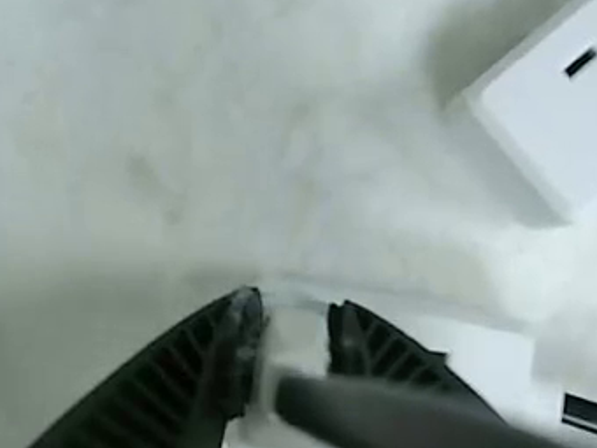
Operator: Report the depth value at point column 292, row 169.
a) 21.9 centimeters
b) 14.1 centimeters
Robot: b
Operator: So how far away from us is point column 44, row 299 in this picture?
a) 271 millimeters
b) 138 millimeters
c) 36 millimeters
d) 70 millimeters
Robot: b
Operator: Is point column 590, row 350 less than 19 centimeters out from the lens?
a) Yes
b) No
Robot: a
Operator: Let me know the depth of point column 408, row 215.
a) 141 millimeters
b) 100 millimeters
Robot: a
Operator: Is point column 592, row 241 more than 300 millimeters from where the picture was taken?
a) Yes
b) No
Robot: b
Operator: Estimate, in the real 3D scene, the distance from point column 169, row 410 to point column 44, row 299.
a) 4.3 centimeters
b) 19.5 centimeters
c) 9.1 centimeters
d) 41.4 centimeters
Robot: a
